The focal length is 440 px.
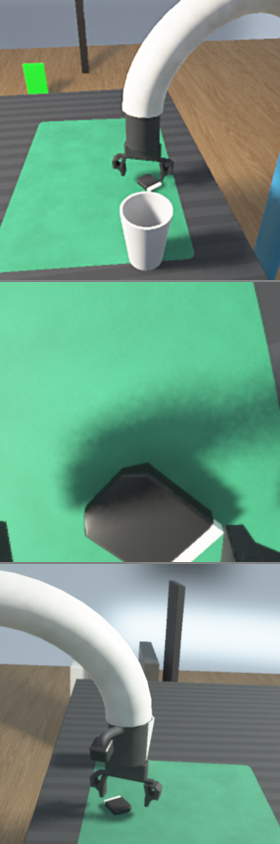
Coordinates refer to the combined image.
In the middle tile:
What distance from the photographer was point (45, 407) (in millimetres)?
157

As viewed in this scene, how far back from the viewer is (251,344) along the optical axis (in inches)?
5.86

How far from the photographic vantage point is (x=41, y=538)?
0.18 metres

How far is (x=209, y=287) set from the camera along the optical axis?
0.14 m

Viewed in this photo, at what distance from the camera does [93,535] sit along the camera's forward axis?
16.4 cm
